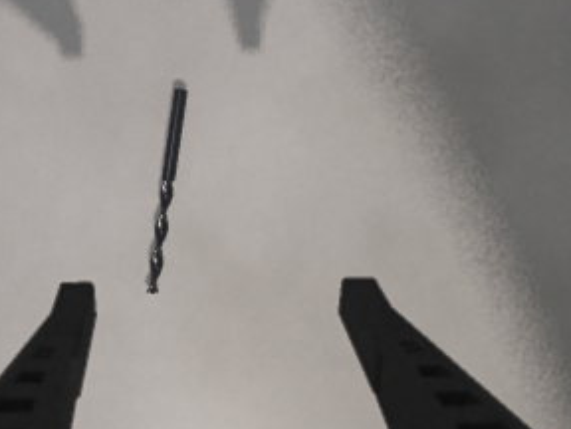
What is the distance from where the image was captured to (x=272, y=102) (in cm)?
20.5

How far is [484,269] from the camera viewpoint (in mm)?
233

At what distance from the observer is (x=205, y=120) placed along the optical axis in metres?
0.200

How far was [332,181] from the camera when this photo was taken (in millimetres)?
215

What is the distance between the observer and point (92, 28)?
18.6 centimetres

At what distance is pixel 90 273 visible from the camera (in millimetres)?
199

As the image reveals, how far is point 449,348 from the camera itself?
0.769 ft
